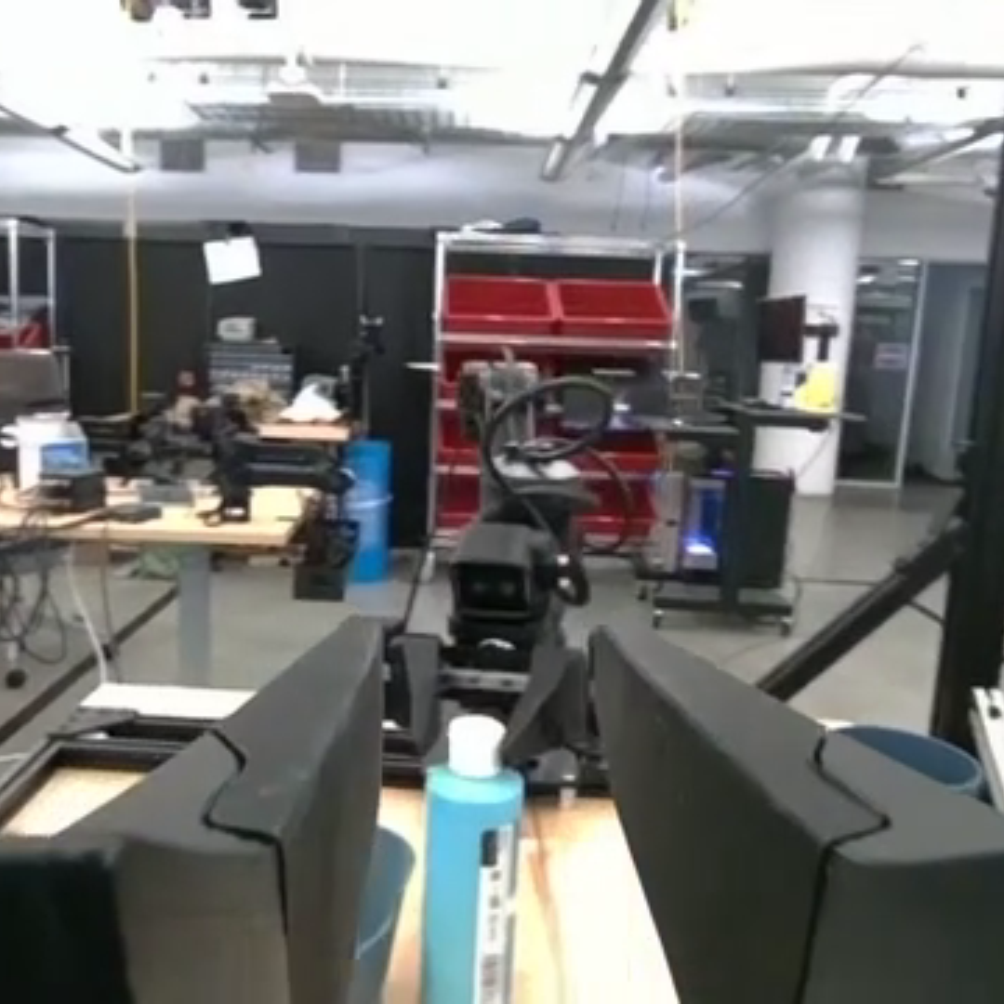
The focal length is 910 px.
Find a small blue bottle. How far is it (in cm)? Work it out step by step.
Pixel: (475, 790)
Edge pixels: (427, 858), (516, 861)
Span in pixels = √((516 − 427)² + (861 − 858)²) = 89 px
Physical span ≈ 4.5 cm
Distance from the camera = focal length × physical span ÷ span in pixels = 910 × 4.5 ÷ 89 = 46.0 cm
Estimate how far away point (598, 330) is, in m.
4.50
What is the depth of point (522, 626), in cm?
53.1
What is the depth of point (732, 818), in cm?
7.0
